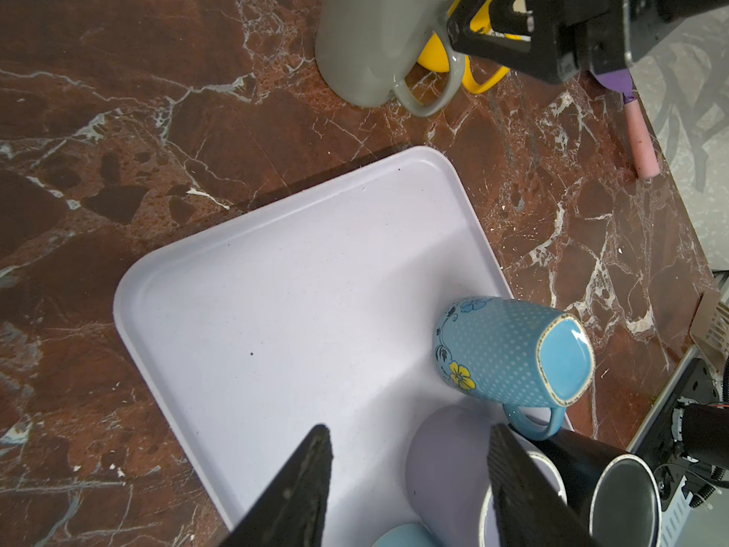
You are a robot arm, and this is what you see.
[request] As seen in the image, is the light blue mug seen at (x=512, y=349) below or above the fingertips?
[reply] The light blue mug seen at (x=512, y=349) appears above the fingertips in the image.
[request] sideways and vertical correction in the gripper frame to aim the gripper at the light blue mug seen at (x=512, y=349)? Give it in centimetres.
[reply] Move the gripper 6.9 cm to the right and 5.5 cm down.
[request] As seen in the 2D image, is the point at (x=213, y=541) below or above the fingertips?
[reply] In the 2D image, the point at (x=213, y=541) is below the fingertips.
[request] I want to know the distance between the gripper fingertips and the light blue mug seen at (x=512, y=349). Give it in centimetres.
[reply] Around 13.4 cm, I'd say.
